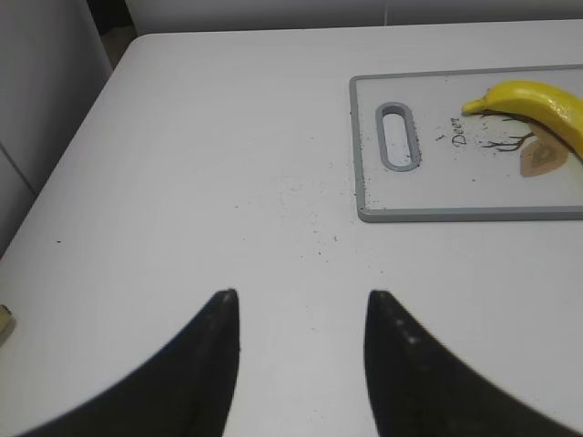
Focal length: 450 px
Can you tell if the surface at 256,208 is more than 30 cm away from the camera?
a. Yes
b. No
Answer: a
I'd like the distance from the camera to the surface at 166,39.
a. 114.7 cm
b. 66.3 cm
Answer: b
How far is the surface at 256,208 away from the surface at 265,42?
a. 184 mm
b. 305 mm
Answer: b
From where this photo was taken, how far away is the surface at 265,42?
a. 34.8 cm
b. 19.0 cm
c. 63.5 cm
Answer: c
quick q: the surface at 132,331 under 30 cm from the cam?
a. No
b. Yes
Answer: a
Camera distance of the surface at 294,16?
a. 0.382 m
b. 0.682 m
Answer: b
